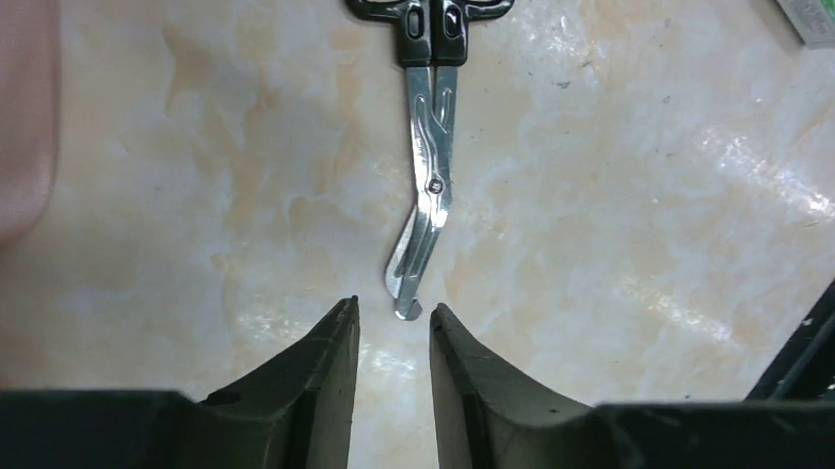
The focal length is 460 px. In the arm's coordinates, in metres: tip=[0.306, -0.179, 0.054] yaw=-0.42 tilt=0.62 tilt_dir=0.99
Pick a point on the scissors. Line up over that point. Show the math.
Scissors: at (431, 21)
Spot straight below the gripper: (378, 277)
Gap right in the image: about 0.019 m
Gap up in the image: about 0.095 m
Image right, in the arm's axes = (cos(yaw), sin(yaw)) = (cos(-0.42), sin(-0.42)) = (0.913, -0.408)
Image up, in the arm's axes = (-sin(yaw), cos(yaw)) = (0.408, 0.913)
Move = gap right * image right + gap up * image up = 0.019 * (0.913, -0.408) + 0.095 * (0.408, 0.913) = (0.056, 0.079) m
Target = tip + move = (0.306, -0.179) + (0.056, 0.079) = (0.362, -0.100) m
Length of the move = sqrt(0.056^2 + 0.079^2) = 0.097 m
Already lined up (within 0.02 m)? 0.097 >= 0.02, so no
